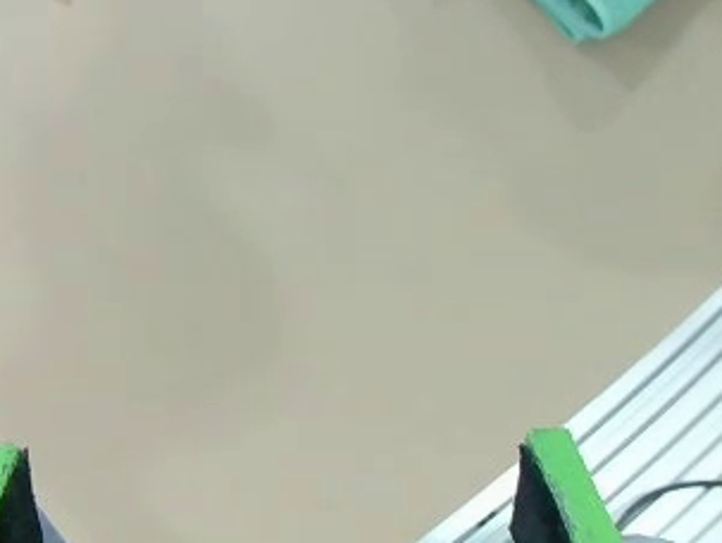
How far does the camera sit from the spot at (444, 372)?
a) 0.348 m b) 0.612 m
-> b)
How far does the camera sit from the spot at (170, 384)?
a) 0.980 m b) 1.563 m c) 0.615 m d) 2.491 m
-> c)
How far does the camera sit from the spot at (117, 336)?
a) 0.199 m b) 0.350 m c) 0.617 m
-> c)
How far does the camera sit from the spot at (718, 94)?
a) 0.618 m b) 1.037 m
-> a)
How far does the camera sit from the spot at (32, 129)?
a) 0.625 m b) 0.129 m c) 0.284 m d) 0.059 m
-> a)
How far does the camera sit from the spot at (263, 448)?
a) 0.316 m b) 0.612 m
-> b)
